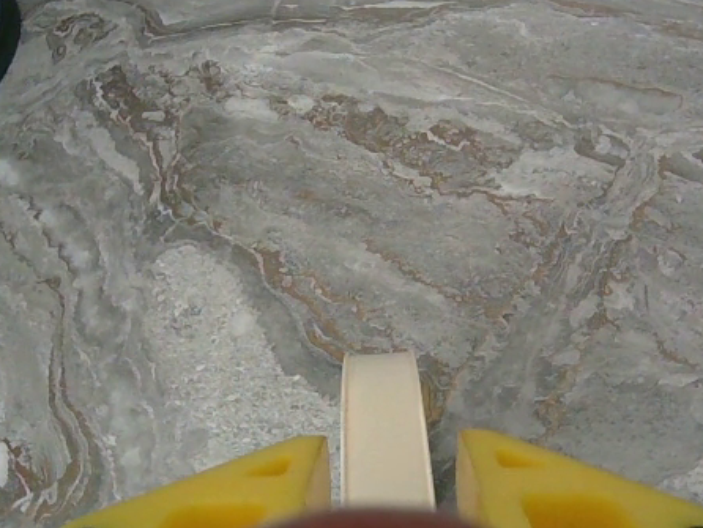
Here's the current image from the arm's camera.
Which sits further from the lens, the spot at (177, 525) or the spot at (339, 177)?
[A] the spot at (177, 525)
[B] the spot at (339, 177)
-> [B] the spot at (339, 177)
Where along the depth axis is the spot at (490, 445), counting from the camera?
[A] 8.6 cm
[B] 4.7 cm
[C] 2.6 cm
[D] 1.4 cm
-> [A] 8.6 cm
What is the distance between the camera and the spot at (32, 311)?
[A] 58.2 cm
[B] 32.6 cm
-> [B] 32.6 cm
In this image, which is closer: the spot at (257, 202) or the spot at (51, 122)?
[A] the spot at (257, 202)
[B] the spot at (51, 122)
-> [A] the spot at (257, 202)
